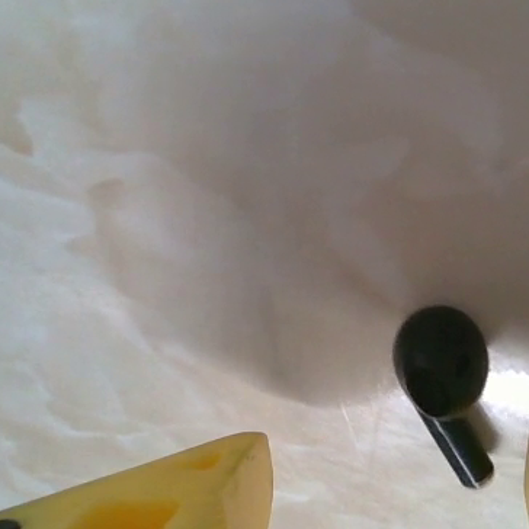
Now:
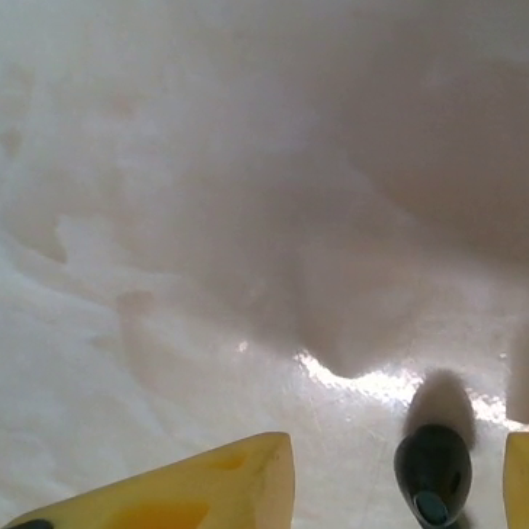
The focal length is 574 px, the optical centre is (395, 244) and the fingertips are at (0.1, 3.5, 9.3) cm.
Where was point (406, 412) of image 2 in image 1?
[409, 294]
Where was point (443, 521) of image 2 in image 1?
[447, 411]
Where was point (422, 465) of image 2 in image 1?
[425, 350]
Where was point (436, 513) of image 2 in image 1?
[437, 402]
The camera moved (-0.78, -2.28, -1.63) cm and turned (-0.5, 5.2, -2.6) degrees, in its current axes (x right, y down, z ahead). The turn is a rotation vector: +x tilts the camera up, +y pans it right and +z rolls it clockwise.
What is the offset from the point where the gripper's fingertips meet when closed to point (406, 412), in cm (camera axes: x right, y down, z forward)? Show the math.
In image 1: (409, 294)
Lens distortion: small
Without the rotation = (409, 294) rotated by (0.5, -5.2, 2.6) degrees = (355, 288)
Disparity in y = 288 - 412 = -124 px
Pixels from centre = 288 - 244 = 44 px
Depth = (focal length * move down - pixels from centre * move ahead) / disparity = (574 * (-2.28) - 44 * (-1.63)) / (-124) = (-1308.72 - (-71.72)) / (-124) = -1237 / (-124) = 10.0 cm
Right of the camera = (x - centre x) * depth / focal length = (406 - 395) * 10.0 / 574 = 0.2 cm
Down from the camera = (y - centre y) * depth / focal length = (412 - 244) * 10.0 / 574 = 2.9 cm
Offset = (right, down, depth) - fingertips = (0.2, 2.9, 10.0) - (0.1, 3.5, 9.3) = (0.1, -0.6, 0.7) cm
Between the fingers? maybe
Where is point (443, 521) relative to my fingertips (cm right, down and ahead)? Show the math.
In image 1: (447, 411)
Lens distortion: small
Without the rotation = (447, 411) rotated by (0.5, -5.2, 2.6) degrees = (387, 406)
Disparity in y = 406 - 521 = -115 px
Pixels from centre = 406 - 244 = 162 px
Depth = (focal length * move down - pixels from centre * move ahead) / disparity = (574 * (-2.28) - 162 * (-1.63)) / (-115) = (-1308.72 - (-264.06)) / (-115) = -1044.66 / (-115) = 9.1 cm
Right of the camera = (x - centre x) * depth / focal length = (443 - 395) * 9.1 / 574 = 0.8 cm
Down from the camera = (y - centre y) * depth / focal length = (521 - 244) * 9.1 / 574 = 4.4 cm
Offset = (right, down, depth) - fingertips = (0.8, 4.4, 9.1) - (0.1, 3.5, 9.3) = (0.7, 0.9, -0.2) cm
Between the fingers? yes
